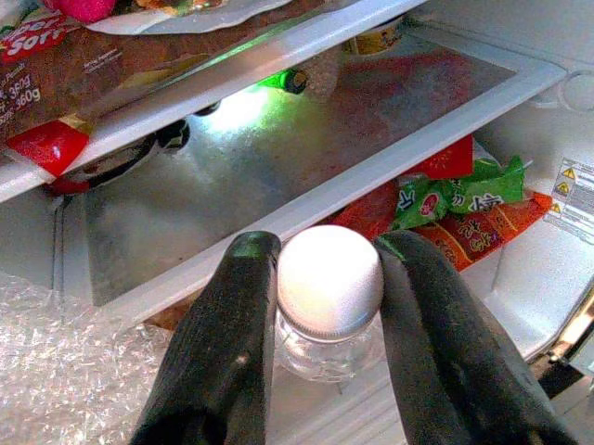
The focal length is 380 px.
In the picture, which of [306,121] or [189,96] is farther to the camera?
[306,121]

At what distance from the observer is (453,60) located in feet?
1.470

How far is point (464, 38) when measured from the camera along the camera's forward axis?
1.544 feet

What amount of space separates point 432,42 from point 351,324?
1.653ft

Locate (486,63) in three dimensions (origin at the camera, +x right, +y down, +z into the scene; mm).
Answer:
(213, -181, 426)

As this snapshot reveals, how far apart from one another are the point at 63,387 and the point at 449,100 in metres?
0.410

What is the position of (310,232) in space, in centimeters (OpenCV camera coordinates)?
(0.3, 0.3, 9.6)

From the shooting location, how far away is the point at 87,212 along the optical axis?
1.407 ft

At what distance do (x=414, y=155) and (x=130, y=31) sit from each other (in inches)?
10.37

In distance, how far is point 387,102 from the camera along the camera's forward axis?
42.9 cm

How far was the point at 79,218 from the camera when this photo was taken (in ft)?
1.390

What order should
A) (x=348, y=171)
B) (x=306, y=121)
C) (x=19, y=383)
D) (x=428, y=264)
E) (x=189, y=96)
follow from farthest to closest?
(x=306, y=121), (x=348, y=171), (x=189, y=96), (x=19, y=383), (x=428, y=264)

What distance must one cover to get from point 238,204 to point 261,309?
31.6 cm

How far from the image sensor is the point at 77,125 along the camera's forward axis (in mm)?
193

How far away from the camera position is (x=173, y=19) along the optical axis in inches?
6.58

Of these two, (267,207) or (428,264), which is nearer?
(428,264)

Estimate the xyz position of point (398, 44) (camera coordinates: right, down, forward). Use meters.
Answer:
(0.133, -0.241, 0.507)

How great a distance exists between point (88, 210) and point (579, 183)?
58.5 cm

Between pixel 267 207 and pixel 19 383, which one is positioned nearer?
pixel 19 383

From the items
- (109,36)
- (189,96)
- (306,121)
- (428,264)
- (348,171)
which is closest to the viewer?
(428,264)

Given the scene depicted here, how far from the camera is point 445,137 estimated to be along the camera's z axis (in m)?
0.360

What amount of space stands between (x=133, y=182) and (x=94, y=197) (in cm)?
4.9

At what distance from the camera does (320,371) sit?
0.392 ft
